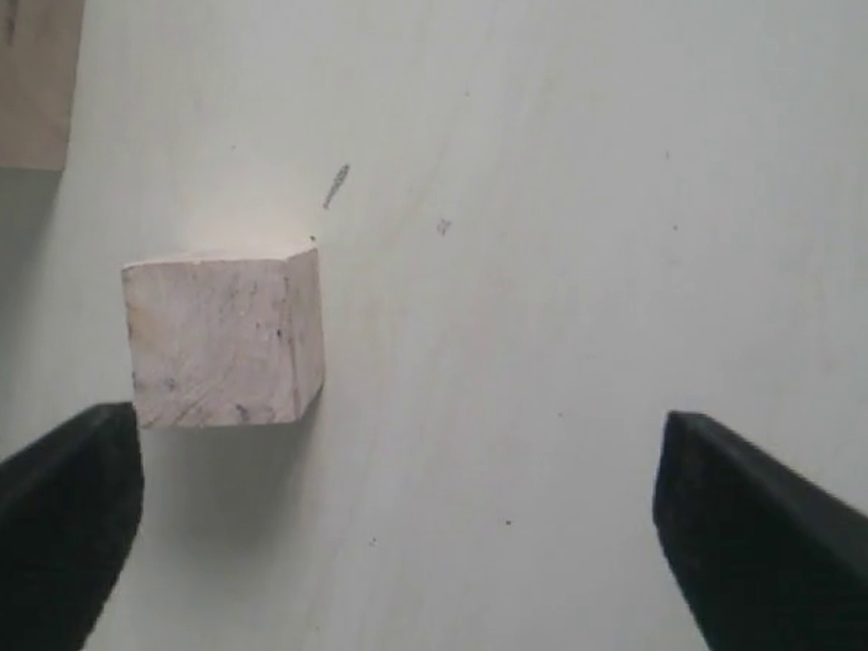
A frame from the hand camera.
Tearing strips off a print of this image starting at its top, which of the small cube seen at (218,338) or the pale cube seen at (8,53) is torn away first? -> the pale cube
If the image is read out row by row starting from the top, is the small cube seen at (218,338) reached after the pale cube seen at (8,53)? -> yes
If the pale cube seen at (8,53) and the small cube seen at (218,338) swapped places, on which side of the pale cube seen at (8,53) would the small cube seen at (218,338) then be in the image, left or right? -> left
To help someone find the pale cube seen at (8,53), should I tell them to look left of the small cube seen at (218,338) in the image? -> yes
